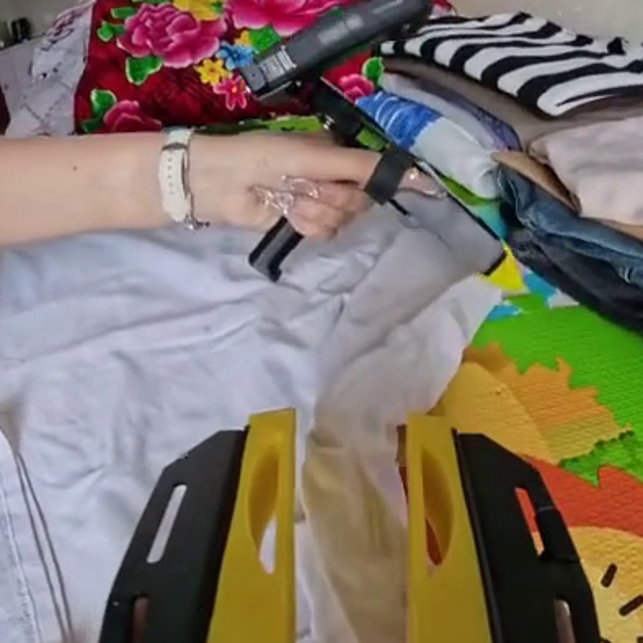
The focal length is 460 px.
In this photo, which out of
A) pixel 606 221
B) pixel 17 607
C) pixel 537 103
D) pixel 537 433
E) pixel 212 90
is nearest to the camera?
pixel 17 607

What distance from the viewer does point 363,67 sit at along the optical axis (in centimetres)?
107.9

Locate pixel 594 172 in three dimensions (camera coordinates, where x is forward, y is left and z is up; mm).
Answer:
(460, -300, 181)

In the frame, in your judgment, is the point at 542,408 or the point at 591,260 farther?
the point at 591,260

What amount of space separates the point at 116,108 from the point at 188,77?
178 mm

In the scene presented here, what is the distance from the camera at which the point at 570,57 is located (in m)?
0.67

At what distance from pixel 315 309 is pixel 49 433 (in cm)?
27.7

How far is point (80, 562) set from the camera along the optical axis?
264 mm

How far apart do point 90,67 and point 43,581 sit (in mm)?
1151

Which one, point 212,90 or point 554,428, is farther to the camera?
point 212,90

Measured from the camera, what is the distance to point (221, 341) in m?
0.44

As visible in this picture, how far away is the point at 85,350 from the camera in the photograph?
0.45 m

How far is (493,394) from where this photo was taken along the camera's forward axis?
1.313ft

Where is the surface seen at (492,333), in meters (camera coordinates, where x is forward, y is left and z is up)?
(0.467, -0.178, -0.009)

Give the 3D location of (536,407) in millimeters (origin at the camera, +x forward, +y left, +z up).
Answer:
(386, -195, -72)

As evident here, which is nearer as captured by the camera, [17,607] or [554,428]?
[17,607]

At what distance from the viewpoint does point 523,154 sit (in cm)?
60.4

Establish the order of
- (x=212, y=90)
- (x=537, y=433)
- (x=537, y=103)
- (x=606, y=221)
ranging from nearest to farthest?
1. (x=537, y=433)
2. (x=606, y=221)
3. (x=537, y=103)
4. (x=212, y=90)

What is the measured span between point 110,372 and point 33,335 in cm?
15.9

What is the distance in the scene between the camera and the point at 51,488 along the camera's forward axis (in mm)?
316

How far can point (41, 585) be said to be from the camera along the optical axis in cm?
25.1

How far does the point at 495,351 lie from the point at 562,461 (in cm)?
14.0

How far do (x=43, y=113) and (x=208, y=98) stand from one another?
38.8 cm
